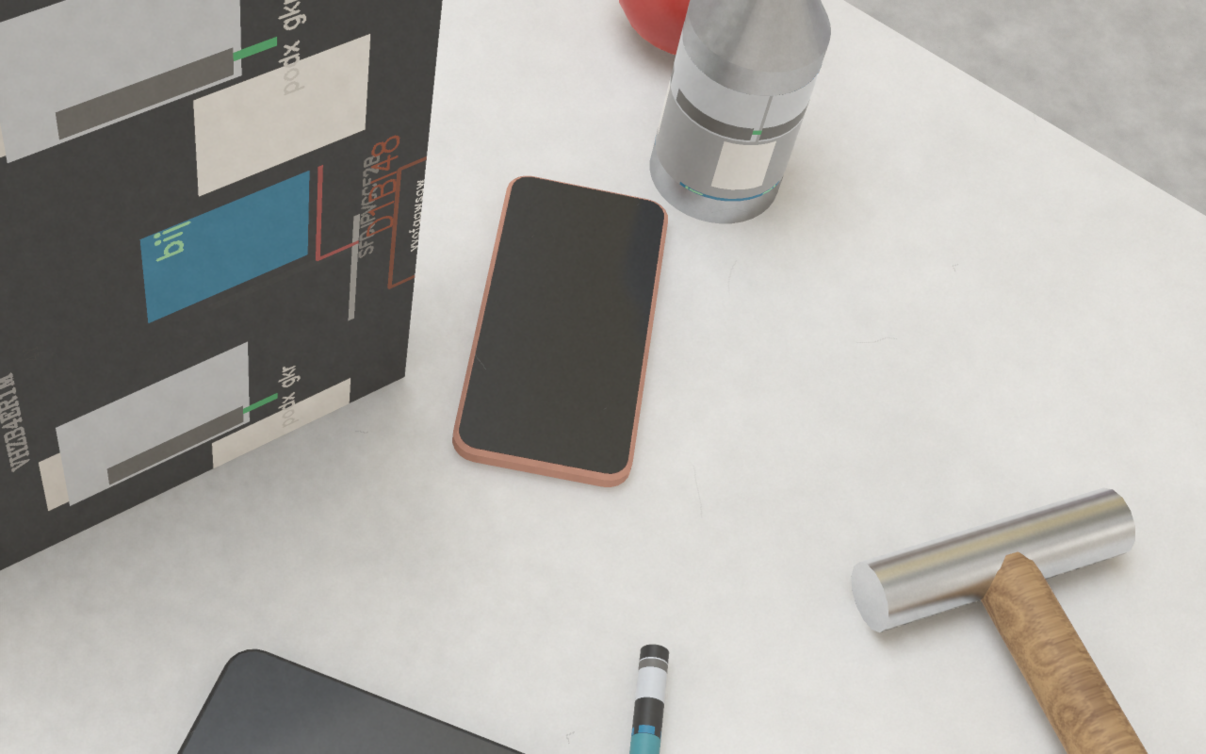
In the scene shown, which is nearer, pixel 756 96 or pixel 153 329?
pixel 153 329

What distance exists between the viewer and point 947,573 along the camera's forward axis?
65.8cm

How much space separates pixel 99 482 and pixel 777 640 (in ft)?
0.823

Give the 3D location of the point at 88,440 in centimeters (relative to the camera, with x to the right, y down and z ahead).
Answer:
(-17.4, 2.1, 60.3)

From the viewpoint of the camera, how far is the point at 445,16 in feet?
2.698

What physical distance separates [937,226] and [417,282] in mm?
234

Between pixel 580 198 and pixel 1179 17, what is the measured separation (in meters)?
1.824

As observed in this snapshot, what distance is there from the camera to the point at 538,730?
2.054ft

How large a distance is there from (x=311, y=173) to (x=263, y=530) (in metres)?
0.153

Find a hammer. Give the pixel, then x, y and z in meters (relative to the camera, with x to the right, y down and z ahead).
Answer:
(1018,603), at (0.153, 0.083, 0.658)

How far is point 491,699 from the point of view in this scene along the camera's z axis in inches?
24.81

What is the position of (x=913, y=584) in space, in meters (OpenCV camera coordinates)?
(0.114, 0.076, 0.653)

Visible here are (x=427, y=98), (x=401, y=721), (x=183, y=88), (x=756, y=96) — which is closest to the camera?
(x=183, y=88)

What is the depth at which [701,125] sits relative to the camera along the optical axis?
732mm

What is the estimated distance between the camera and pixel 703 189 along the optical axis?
29.87 inches

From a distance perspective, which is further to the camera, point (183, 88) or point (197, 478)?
point (197, 478)

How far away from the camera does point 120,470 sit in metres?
0.629

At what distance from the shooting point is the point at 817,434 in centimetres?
71.7
